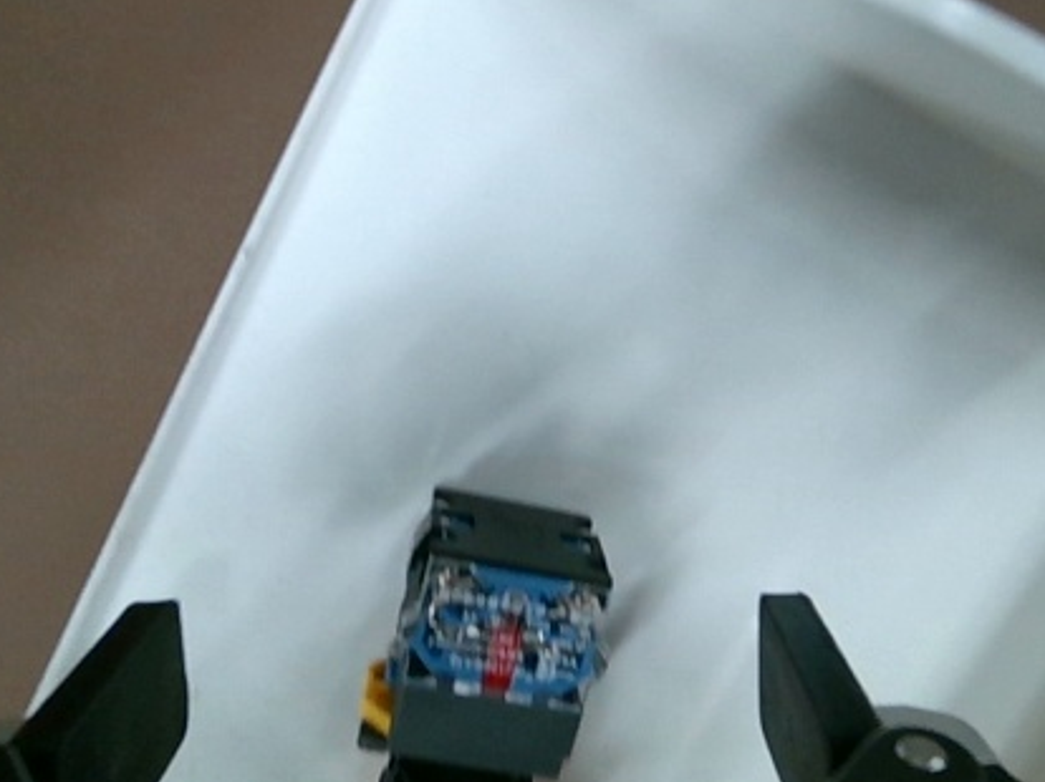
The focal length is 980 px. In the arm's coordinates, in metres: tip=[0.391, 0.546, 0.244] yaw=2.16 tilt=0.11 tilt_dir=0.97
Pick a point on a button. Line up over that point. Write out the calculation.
Button: at (503, 636)
Spot straight below the gripper: (472, 592)
Error right in the image ≈ 0.005 m
Error up in the image ≈ -0.007 m
Image right, in the arm's axes = (cos(yaw), sin(yaw)) = (cos(2.16), sin(2.16)) = (-0.556, 0.831)
Image up, in the arm's axes = (-sin(yaw), cos(yaw)) = (-0.831, -0.556)
Move = error right × image right + error up × image up = 0.005 × (-0.556, 0.831) + (-0.007) × (-0.831, -0.556) = (0.003, 0.008) m
Goal = tip + move = (0.391, 0.546) + (0.003, 0.008) = (0.394, 0.554) m
Distance to move = √(0.003² + 0.008²) = 0.009 m
Lined up before the move (within 0.02 m)? 0.009 < 0.02, so yes
